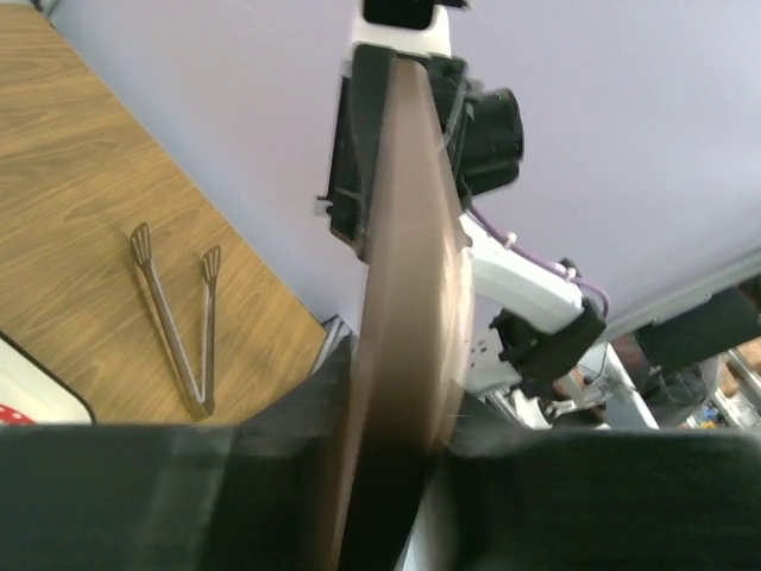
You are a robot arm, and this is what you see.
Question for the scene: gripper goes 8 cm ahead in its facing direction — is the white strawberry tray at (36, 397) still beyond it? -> yes
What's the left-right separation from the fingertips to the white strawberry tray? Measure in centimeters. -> left by 32.5 cm
